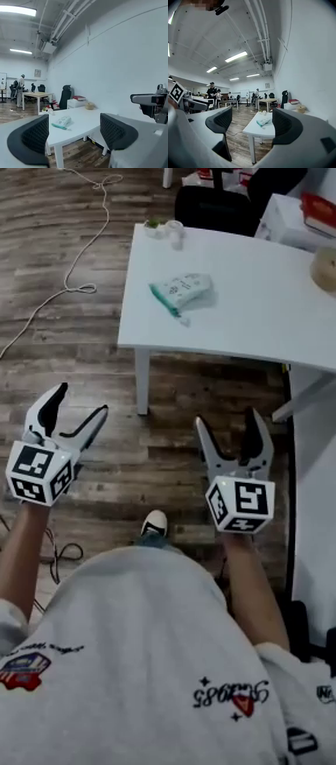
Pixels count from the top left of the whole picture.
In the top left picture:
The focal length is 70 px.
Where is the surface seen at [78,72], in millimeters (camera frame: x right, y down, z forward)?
(-133, -283, 1688)

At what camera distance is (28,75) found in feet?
12.91

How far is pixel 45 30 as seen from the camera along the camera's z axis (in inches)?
84.07

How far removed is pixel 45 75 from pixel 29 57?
1884 millimetres

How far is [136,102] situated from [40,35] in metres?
3.88

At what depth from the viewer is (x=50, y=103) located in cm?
175.0

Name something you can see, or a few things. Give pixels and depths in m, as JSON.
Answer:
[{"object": "pouch", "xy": [62, 122], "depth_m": 0.577}]

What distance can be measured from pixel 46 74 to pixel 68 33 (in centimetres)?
358.5

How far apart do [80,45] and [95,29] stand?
55.3 centimetres

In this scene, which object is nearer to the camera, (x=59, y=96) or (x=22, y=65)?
(x=59, y=96)

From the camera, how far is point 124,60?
0.88m

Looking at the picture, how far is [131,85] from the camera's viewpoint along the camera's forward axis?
0.81 metres

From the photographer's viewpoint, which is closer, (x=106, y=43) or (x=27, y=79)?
(x=106, y=43)

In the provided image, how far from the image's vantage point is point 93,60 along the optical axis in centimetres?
132.5

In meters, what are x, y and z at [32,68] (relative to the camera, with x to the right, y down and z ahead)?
(-3.694, -1.130, 4.099)

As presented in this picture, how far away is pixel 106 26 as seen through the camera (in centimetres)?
105.9

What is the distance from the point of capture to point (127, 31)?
0.80 m

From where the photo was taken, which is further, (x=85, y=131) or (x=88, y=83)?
(x=88, y=83)
